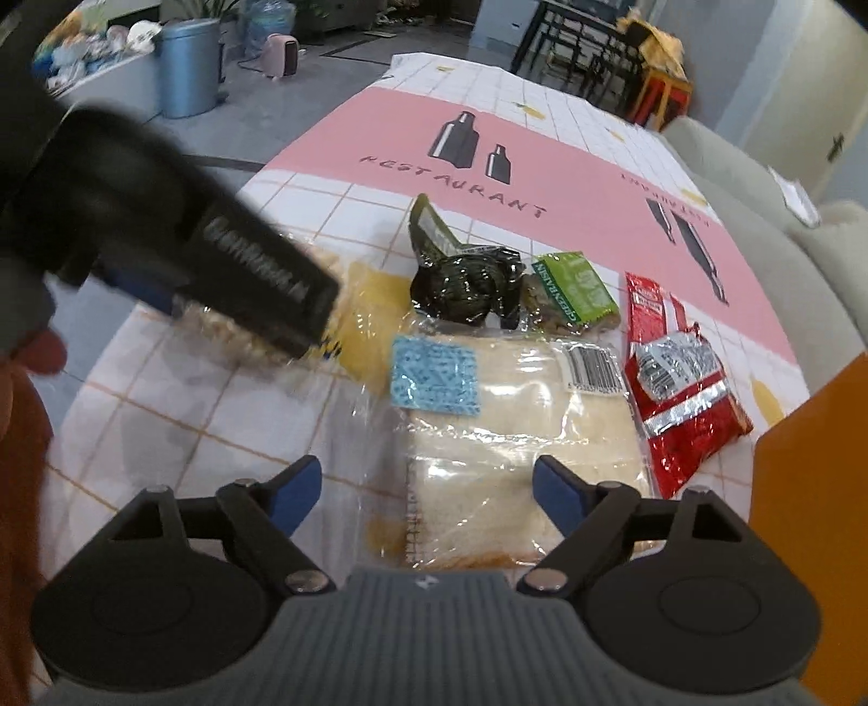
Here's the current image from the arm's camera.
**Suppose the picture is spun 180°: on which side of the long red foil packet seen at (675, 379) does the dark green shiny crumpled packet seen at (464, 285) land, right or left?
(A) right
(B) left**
(A)

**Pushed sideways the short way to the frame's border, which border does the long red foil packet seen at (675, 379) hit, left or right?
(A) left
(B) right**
(B)

